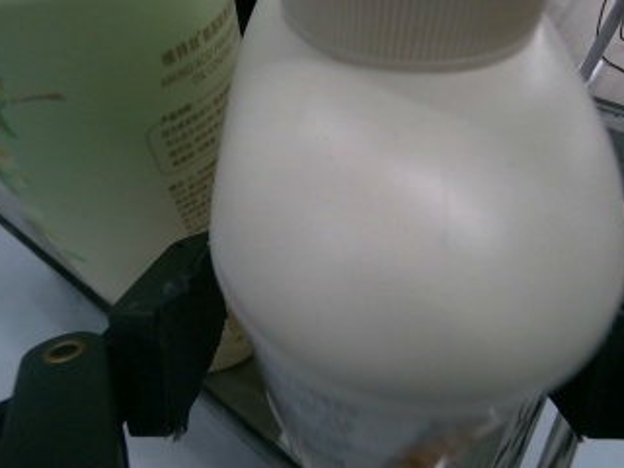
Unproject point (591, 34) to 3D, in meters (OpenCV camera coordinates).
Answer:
(1.013, -0.724, 1.494)

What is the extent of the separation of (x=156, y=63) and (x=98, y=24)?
13 millimetres

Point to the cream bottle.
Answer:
(418,215)

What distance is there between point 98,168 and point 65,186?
0.011 meters

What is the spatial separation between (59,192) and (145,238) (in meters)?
0.026

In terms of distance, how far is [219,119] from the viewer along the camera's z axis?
11.2cm

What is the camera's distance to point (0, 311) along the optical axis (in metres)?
0.244

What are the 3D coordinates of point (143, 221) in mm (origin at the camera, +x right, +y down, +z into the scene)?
(-47, -4, 119)

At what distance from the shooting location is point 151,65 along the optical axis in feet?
0.297

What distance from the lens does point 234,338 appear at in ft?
0.633

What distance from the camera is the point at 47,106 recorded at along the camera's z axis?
0.088m

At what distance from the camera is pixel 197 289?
8.0 cm

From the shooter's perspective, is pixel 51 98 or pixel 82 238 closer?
pixel 51 98

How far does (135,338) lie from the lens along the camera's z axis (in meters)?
0.068

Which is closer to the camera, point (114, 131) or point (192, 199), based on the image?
point (114, 131)

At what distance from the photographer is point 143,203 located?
11.5cm

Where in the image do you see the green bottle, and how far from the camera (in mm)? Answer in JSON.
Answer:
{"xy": [77, 108], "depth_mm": 90}

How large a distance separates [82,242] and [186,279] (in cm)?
6.5

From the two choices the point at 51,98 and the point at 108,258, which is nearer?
the point at 51,98
